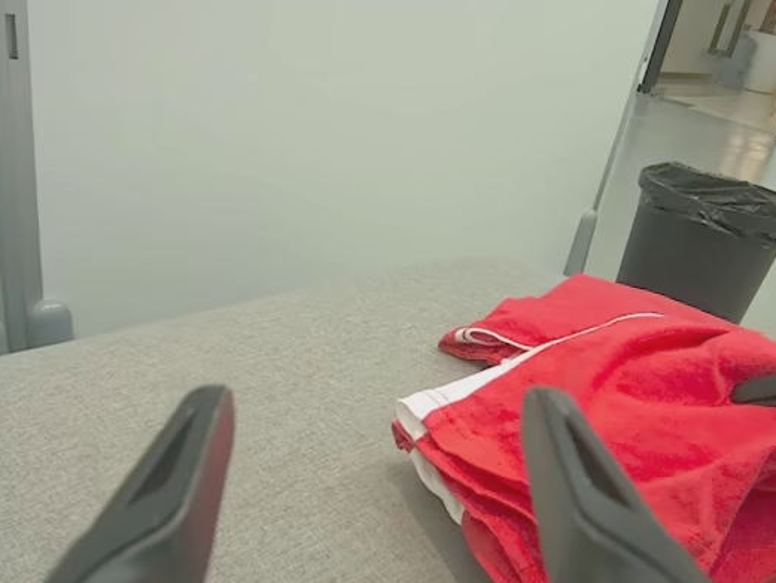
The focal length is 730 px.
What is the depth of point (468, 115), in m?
0.99
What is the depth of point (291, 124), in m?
0.81
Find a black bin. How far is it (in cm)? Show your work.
Position in the image: (711, 239)
Edge pixels: (634, 215), (772, 263)
Apparent span = √((772 - 634)² + (263 - 215)²) = 146 px
Actual span ≈ 23.8 cm
Depth = focal length · actual span / apparent span = 730 · 23.8 / 146 = 119.0 cm
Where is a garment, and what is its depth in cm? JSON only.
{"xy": [666, 439], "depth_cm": 28.2}
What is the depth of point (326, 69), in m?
0.81
